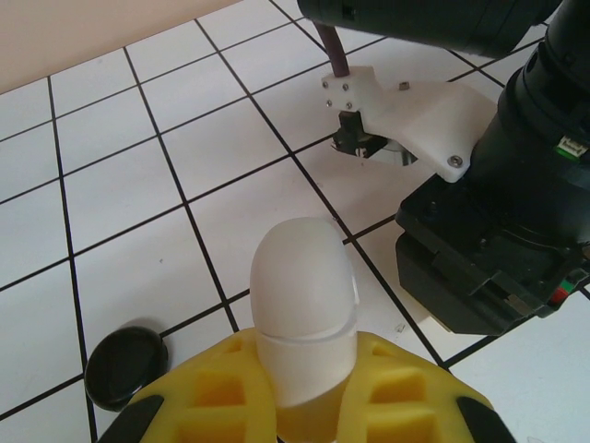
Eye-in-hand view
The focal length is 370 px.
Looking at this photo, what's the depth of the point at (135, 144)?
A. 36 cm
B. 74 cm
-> A.
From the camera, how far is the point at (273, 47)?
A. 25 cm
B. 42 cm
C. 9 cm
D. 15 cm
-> B.
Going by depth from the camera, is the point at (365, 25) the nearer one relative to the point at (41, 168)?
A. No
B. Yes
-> B.
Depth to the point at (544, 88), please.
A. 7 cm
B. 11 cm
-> B.
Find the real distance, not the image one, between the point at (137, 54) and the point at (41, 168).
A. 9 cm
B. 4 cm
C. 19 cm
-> C.
